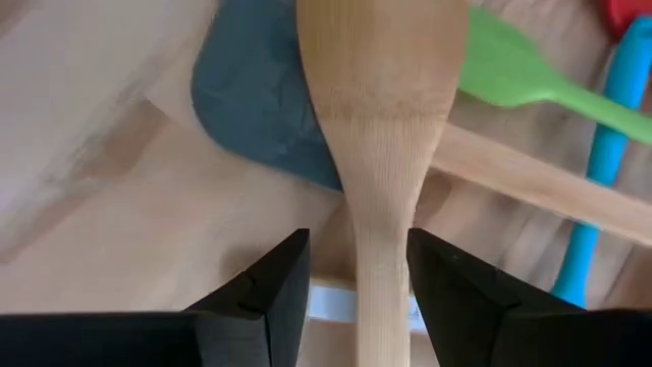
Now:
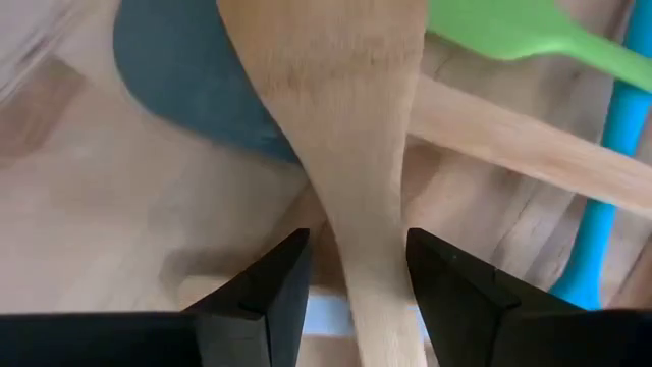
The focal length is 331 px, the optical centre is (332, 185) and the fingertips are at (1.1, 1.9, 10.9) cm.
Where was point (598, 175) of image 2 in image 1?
[583, 203]
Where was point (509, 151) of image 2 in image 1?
[509, 181]
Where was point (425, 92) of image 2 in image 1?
[442, 134]
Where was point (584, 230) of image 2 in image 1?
[573, 246]
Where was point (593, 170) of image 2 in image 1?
[579, 198]
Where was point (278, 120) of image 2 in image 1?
[329, 142]
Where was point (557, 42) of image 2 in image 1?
[547, 92]
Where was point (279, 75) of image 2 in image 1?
[338, 108]
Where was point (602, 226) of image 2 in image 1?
[588, 244]
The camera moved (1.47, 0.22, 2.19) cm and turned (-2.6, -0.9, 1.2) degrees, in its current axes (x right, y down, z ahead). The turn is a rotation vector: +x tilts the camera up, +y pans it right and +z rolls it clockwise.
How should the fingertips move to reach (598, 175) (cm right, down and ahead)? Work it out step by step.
In image 1: (583, 203)
Lens distortion: small
Without the rotation = (583, 203) rotated by (2.6, 0.9, -1.2) degrees = (591, 183)
Parallax in y = 183 - 175 = 8 px, too small to triangulate
Depth by eye ≈ 11.0 cm
Right of the camera ≈ 9.0 cm
Down from the camera ≈ -0.3 cm
From the fingertips = (right, down, depth) - fingertips = (9.0, -0.3, 11.0) - (1.1, 1.9, 10.9) = (7.9, -2.2, 0.1) cm
Between the fingers? no
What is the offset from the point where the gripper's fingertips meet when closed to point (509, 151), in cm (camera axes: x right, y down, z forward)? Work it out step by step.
In image 1: (509, 181)
Lens distortion: small
Without the rotation = (509, 181) rotated by (2.6, 0.9, -1.2) degrees = (516, 162)
Parallax in y = 162 - 151 = 11 px
Pixels from centre = 162 - 185 = -23 px
Depth = (focal length · move down - pixels from centre · move ahead) / parallax = (331 · 0.22 - (-23) · 2.19) / 11 = (72.82 - (-50.37)) / 11 = 123.19 / 11 = 11.2 cm
Right of the camera = (x - centre x) · depth / focal length = (509 - 332) · 11.2 / 331 = 6.0 cm
Down from the camera = (y - centre y) · depth / focal length = (151 - 185) · 11.2 / 331 = -1.2 cm
From the fingertips = (right, down, depth) - fingertips = (6.0, -1.2, 11.2) - (1.1, 1.9, 10.9) = (4.9, -3.1, 0.3) cm
Between the fingers? no
